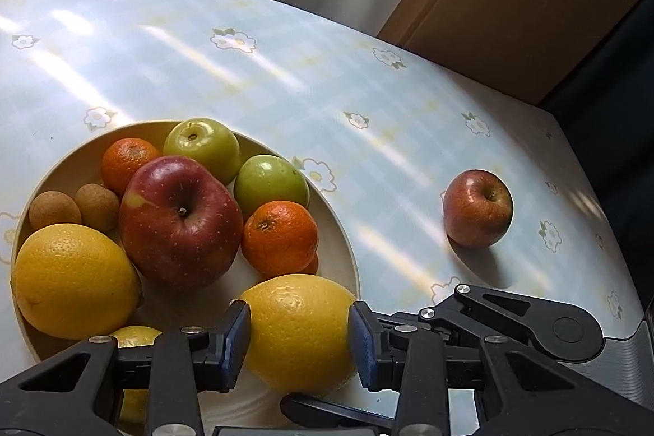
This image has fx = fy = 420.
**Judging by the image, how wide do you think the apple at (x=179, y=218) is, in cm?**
6.2 centimeters

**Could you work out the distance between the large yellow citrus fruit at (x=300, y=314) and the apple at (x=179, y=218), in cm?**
7.3 centimeters

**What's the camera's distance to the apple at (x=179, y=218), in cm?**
18.3 centimeters

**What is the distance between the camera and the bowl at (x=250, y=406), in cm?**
19.6 centimeters

